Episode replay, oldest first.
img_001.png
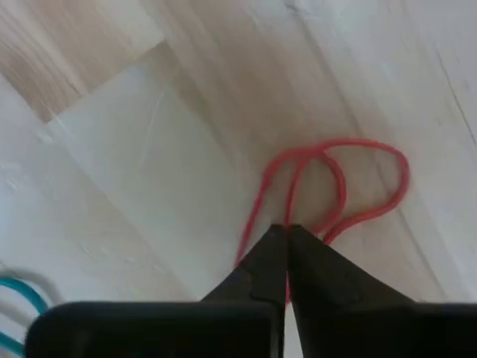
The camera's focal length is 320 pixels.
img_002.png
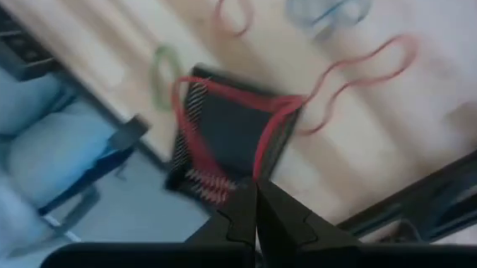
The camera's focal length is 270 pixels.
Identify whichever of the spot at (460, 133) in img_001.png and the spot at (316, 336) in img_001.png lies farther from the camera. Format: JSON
{"result": "spot at (460, 133) in img_001.png"}
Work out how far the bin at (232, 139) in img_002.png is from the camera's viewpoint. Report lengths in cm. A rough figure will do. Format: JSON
{"result_cm": 33}
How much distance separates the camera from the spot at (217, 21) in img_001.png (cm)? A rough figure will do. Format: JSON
{"result_cm": 9}
